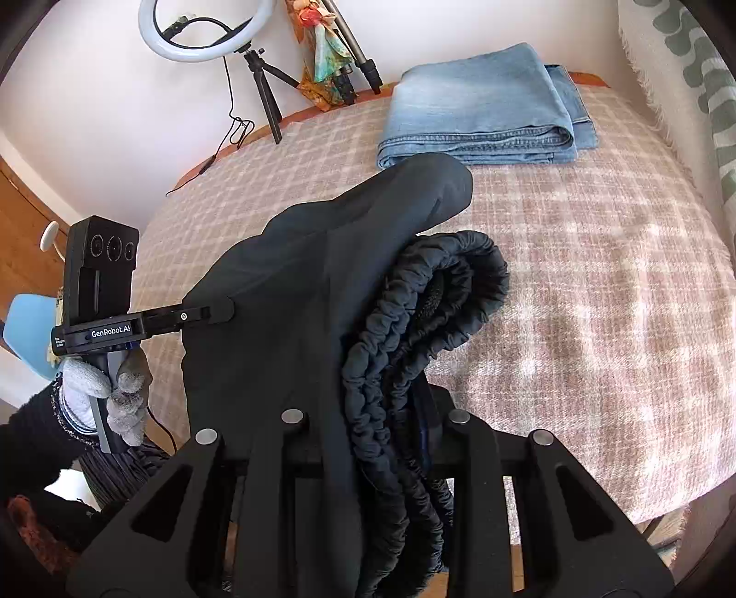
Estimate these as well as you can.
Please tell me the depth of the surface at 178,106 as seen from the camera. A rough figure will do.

50 centimeters

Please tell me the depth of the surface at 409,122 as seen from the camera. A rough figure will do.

28 centimeters

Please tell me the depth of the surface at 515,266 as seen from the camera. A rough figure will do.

20 centimeters

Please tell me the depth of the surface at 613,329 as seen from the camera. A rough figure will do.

14 centimeters

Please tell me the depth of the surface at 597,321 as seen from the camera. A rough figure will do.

15 centimeters

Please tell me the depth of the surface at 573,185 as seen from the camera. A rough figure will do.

21 centimeters

